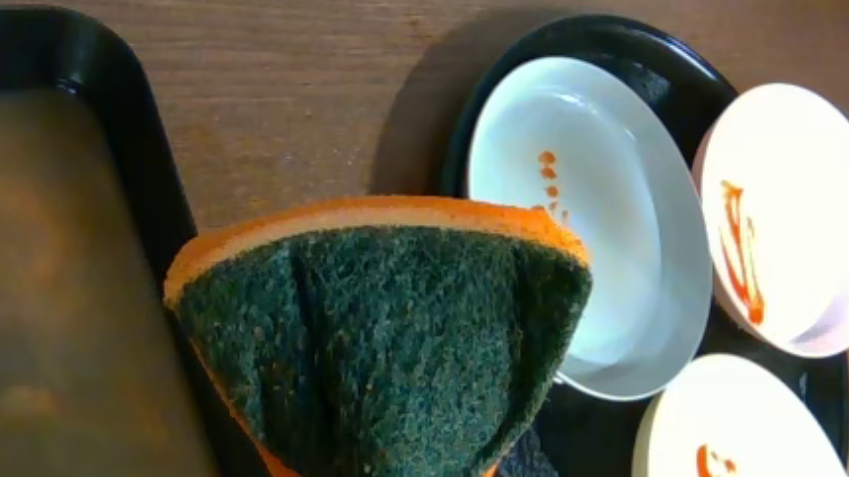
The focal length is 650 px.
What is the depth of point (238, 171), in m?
0.263
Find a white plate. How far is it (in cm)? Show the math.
Location: (574, 149)
Endpoints: (519, 67), (676, 374)
Span in pixels = √((676 - 519)² + (374 - 67)²) = 345 px
Physical span ≈ 18.6 cm
Depth = focal length × physical span / span in pixels = 650 × 18.6 / 345 = 35.0 cm
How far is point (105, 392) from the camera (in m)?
0.217
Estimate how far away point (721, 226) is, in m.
0.426
